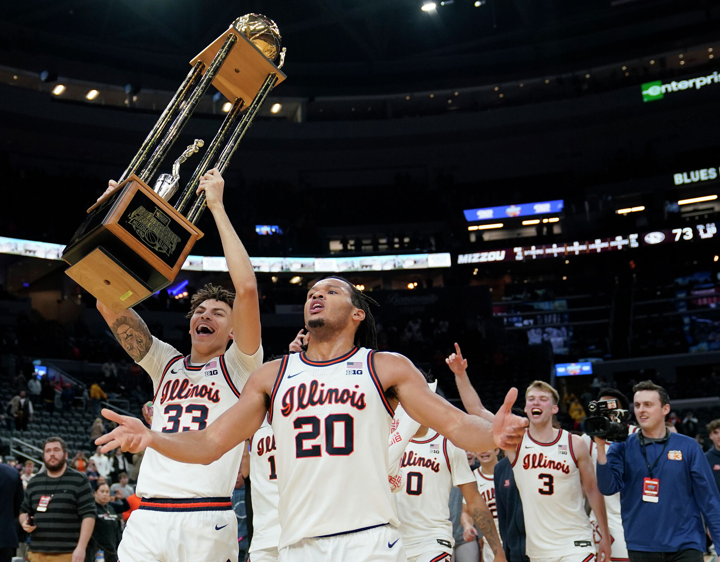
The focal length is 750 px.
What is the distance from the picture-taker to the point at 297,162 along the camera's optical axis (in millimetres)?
33250

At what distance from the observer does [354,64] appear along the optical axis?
33219 millimetres

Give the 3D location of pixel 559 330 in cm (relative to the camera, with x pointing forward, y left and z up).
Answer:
(2859, -765, -189)

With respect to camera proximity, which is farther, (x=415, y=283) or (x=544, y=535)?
(x=415, y=283)

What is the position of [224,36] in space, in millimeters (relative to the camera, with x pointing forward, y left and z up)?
(4418, 801, 1450)

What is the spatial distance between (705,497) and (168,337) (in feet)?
76.1

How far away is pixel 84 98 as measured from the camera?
29.2m

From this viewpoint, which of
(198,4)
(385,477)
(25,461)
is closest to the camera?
(385,477)

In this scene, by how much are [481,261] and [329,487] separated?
93.3 ft

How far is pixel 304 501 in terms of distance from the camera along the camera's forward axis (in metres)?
3.28

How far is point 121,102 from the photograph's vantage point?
2948 cm

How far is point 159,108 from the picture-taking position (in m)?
29.8

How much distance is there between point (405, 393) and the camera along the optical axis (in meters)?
3.40

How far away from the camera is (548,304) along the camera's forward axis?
29.6 metres

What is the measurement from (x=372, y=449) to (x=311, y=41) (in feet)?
102

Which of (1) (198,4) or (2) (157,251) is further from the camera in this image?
(1) (198,4)

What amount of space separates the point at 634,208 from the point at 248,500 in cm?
2704

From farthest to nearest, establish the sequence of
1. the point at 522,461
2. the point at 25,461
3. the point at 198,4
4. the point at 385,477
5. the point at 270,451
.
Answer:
1. the point at 198,4
2. the point at 25,461
3. the point at 522,461
4. the point at 270,451
5. the point at 385,477

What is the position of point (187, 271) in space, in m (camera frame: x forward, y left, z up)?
(30.17, 6.99, 0.37)

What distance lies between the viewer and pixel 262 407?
3518mm

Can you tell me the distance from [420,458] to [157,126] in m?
3.60

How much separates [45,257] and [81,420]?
8626 millimetres
